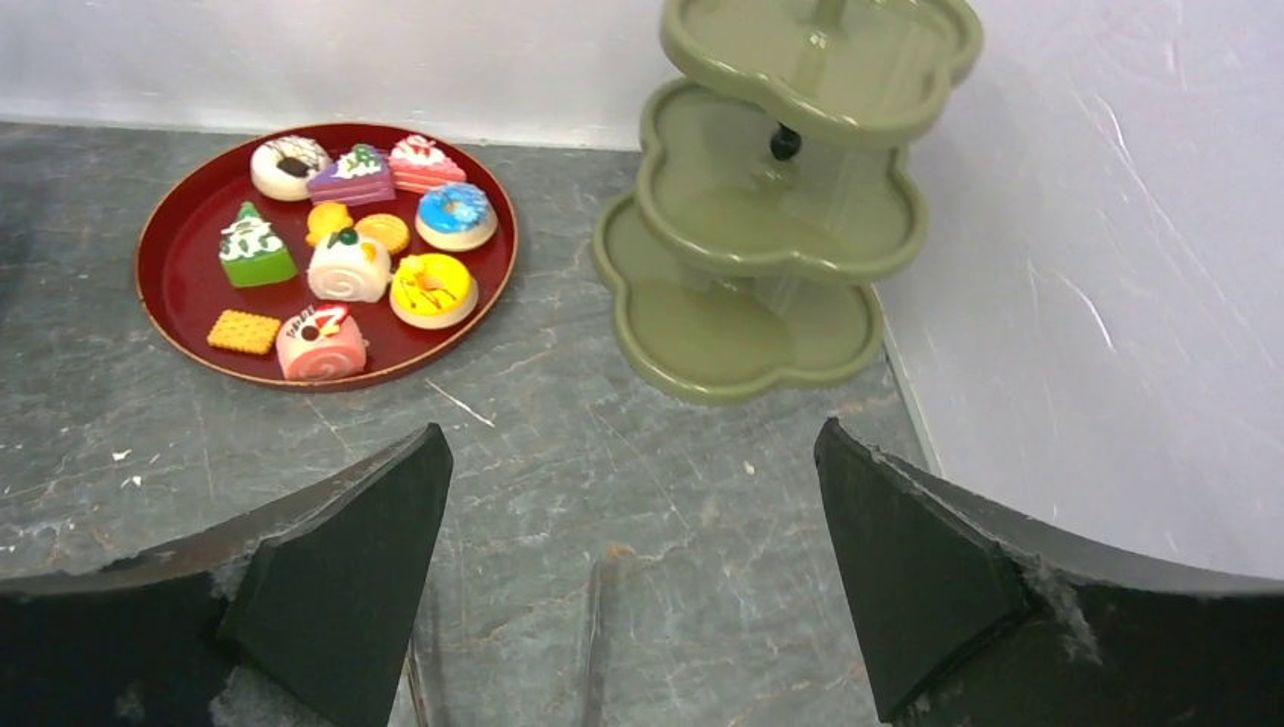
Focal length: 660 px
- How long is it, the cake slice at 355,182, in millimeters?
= 70
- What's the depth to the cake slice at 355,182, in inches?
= 22.9
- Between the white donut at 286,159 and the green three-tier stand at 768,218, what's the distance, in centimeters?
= 42.8
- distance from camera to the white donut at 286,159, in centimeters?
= 57.9
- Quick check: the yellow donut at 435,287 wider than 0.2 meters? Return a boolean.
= False
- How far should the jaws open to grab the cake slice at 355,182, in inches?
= 1.7
